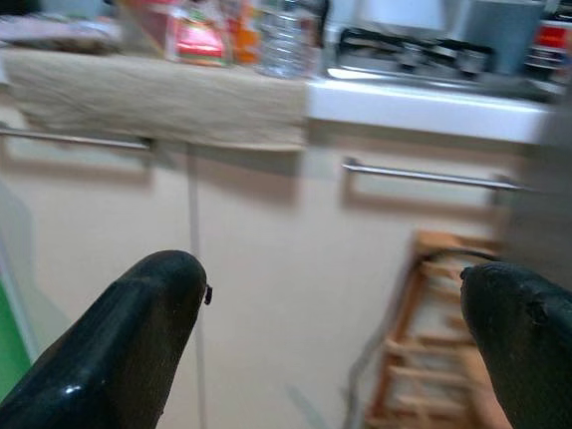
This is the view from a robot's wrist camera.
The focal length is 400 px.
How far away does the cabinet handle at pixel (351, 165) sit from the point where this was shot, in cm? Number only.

45.9

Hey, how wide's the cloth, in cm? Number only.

8.2

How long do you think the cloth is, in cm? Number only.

32.7

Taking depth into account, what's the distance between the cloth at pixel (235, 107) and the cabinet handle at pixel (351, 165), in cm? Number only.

14.2

